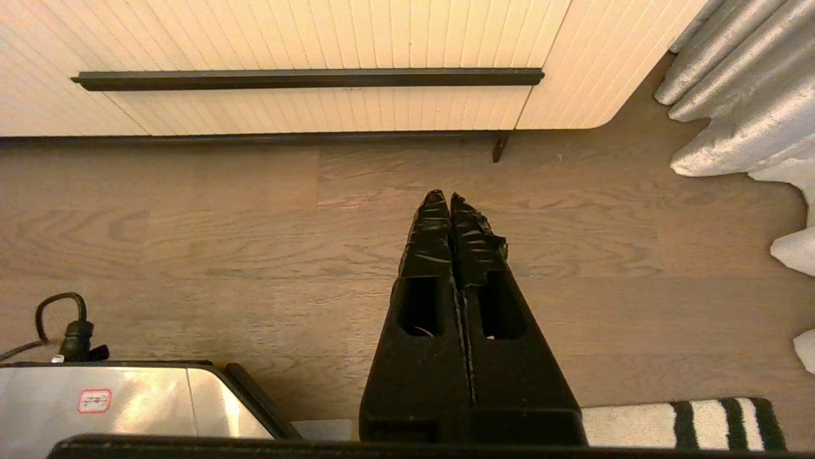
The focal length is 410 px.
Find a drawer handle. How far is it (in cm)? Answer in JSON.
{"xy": [305, 78], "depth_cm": 52.1}
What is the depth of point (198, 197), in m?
0.770
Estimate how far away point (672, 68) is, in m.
0.760
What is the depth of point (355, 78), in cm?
52.3
